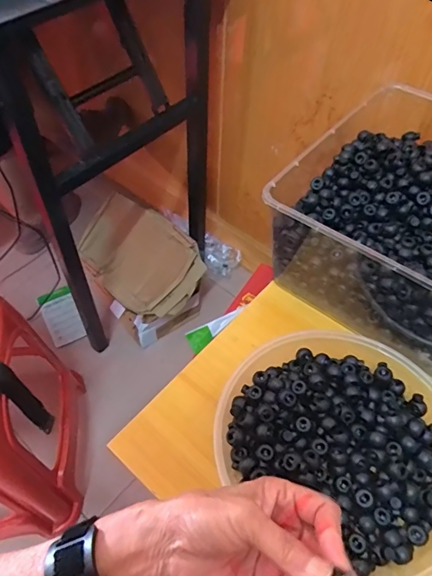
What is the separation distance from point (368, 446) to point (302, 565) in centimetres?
19.3

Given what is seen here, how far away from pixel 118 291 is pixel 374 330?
0.674m

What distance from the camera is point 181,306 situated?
38.01 inches

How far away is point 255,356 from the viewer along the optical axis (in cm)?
44.7

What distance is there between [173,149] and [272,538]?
1.051 meters

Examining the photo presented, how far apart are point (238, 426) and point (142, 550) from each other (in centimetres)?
17.0

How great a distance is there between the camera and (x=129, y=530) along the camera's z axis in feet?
0.912

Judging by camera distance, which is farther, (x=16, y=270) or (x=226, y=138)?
(x=16, y=270)

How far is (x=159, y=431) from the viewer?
1.492 ft

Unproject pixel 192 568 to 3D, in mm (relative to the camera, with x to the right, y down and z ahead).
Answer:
(-15, 171, 266)

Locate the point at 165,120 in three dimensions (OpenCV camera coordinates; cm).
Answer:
(-8.9, -29.4, 75.9)

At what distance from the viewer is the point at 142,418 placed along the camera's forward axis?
448 mm

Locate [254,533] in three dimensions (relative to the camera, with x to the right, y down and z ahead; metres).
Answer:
(0.021, 0.142, 0.255)

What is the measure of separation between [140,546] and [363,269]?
31.3 cm

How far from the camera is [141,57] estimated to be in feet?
2.437

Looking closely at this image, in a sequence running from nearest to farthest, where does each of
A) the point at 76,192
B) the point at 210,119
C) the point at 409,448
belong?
1. the point at 409,448
2. the point at 210,119
3. the point at 76,192

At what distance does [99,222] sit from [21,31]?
0.543 meters

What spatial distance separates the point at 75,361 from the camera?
1.080m

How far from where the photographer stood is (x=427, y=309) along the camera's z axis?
419mm

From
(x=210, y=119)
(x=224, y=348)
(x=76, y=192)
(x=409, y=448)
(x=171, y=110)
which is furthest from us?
(x=76, y=192)

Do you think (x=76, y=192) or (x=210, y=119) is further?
(x=76, y=192)

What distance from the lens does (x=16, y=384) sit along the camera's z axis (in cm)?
60.2

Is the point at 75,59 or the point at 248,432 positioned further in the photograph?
the point at 75,59
